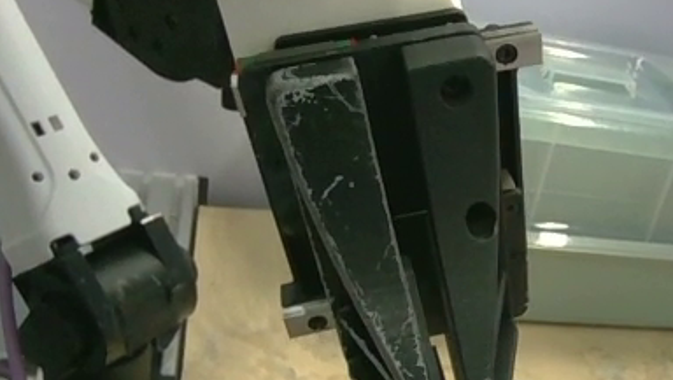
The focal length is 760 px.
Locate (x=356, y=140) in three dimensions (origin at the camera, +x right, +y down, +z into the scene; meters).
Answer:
(0.005, -0.011, 0.181)

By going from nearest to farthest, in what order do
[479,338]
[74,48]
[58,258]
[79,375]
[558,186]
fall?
[479,338]
[58,258]
[79,375]
[558,186]
[74,48]

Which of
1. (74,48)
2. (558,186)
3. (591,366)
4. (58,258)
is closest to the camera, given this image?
(58,258)

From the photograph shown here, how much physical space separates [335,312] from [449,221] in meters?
0.053

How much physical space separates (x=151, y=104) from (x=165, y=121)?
0.020 metres

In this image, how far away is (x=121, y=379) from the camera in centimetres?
50.8

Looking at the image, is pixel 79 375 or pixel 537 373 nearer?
pixel 79 375

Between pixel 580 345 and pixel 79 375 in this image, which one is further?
pixel 580 345

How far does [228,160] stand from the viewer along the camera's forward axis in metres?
0.801

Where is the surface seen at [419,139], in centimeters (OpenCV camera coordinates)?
(2.0, -1.2, 18.2)

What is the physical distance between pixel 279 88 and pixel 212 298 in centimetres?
50.7

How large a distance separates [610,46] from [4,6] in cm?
53.7

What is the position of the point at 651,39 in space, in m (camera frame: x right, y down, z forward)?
(0.322, -0.158, 0.748)

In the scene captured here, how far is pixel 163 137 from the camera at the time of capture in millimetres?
789

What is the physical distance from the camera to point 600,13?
733 millimetres

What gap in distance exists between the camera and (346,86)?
0.179m

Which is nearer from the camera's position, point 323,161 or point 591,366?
point 323,161

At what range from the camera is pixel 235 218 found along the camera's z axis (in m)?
0.768

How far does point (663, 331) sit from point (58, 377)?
52.0cm

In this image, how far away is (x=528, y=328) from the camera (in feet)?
2.207

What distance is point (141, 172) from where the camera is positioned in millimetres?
803

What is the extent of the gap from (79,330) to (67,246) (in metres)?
0.048

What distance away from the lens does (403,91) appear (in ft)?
0.608
